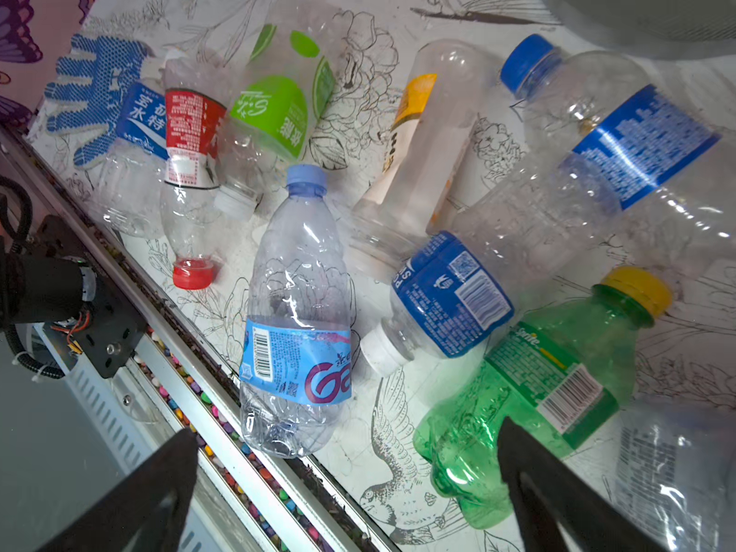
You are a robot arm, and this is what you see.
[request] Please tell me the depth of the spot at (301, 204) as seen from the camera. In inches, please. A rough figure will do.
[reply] 9 in
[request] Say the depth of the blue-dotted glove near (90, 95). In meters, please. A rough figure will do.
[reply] 0.34 m
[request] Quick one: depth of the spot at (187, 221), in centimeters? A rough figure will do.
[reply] 24 cm
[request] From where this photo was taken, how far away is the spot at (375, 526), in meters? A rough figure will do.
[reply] 0.24 m
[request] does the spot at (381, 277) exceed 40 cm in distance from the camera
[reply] no
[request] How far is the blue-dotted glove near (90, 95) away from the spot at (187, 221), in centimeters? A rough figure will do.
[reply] 26 cm
